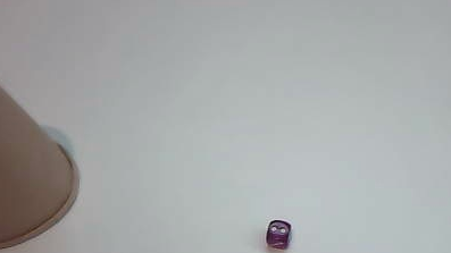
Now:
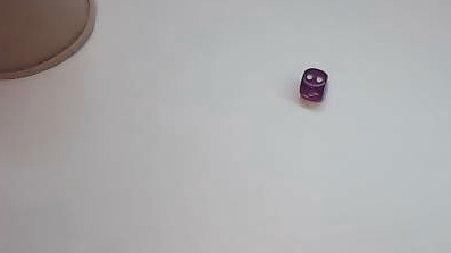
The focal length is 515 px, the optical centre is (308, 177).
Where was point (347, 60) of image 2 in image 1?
[307, 208]
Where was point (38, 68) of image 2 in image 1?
[24, 237]
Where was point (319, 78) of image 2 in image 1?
[283, 229]
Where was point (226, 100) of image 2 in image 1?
out of view
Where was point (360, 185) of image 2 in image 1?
out of view
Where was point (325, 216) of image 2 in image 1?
out of view
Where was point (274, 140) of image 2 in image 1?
out of view
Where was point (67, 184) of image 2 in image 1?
out of view
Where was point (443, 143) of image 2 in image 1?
out of view
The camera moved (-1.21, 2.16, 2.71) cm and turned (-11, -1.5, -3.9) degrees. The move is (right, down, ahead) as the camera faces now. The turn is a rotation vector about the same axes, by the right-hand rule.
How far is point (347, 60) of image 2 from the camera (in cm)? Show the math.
Same point in image 1: (307, 208)
Lens distortion: small
Without the rotation = (307, 208) rotated by (11, 1.5, 3.9) degrees = (322, 109)
Disparity in y = 109 - 60 = 49 px
Pixels from centre = 109 - 177 = -68 px
Depth = (focal length * move down - pixels from centre * move ahead) / disparity = (515 * 2.16 - (-68) * 2.71) / 49 = (1112.4 - (-184.28)) / 49 = 1296.68 / 49 = 26.5 cm
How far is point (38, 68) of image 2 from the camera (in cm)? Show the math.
Same point in image 1: (24, 237)
Lens distortion: small
Without the rotation = (24, 237) rotated by (11, 1.5, 3.9) degrees = (41, 119)
Disparity in y = 119 - 68 = 51 px
Pixels from centre = 119 - 177 = -58 px
Depth = (focal length * move down - pixels from centre * move ahead) / disparity = (515 * 2.16 - (-58) * 2.71) / 51 = (1112.4 - (-157.18)) / 51 = 1269.58 / 51 = 24.9 cm
